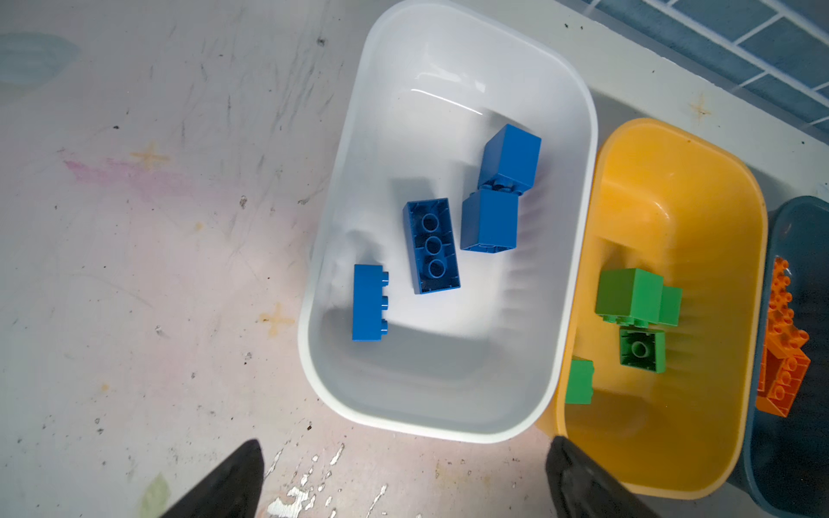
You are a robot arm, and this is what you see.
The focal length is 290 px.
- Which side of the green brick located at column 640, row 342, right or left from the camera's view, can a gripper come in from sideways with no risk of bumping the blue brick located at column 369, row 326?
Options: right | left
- right
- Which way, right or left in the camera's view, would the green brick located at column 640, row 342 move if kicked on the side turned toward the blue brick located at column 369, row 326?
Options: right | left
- right
